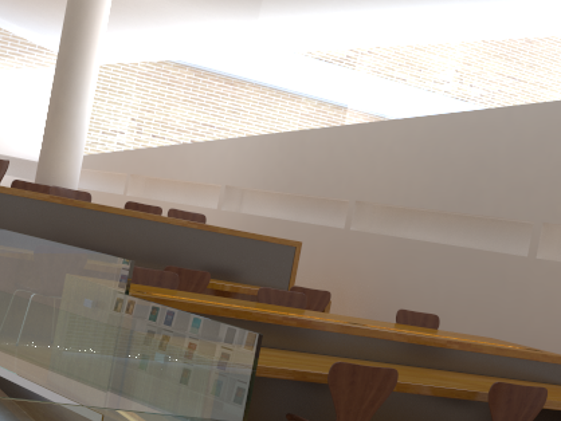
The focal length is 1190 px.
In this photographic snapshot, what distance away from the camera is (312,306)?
29.8 feet

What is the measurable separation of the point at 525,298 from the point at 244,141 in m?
4.27

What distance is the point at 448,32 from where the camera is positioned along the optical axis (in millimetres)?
10088

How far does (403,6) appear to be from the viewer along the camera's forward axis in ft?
32.7

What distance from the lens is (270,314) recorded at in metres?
6.23

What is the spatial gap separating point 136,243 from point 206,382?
3.93 m

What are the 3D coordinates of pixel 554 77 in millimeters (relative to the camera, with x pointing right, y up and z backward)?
(2019, 982, -9030)

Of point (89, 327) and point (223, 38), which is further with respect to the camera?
point (223, 38)

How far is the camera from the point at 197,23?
12.6 m

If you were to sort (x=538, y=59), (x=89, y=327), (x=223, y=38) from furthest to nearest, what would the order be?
(x=223, y=38)
(x=538, y=59)
(x=89, y=327)

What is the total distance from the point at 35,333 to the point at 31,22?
374 inches

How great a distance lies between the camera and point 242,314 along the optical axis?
20.1 ft

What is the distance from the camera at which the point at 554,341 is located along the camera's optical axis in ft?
27.6

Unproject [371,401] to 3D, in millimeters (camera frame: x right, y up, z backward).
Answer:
(405, -861, -5369)

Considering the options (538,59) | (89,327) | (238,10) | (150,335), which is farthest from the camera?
(238,10)

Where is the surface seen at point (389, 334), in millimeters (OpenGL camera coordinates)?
(608, -695, -6691)

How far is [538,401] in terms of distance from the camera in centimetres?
595

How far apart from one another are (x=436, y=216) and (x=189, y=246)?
214cm

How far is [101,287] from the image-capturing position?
5.92 metres

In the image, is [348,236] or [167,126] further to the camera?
[167,126]

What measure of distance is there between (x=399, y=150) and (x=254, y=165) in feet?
7.21

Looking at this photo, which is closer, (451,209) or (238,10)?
(451,209)

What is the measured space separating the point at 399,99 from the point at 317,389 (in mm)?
4582
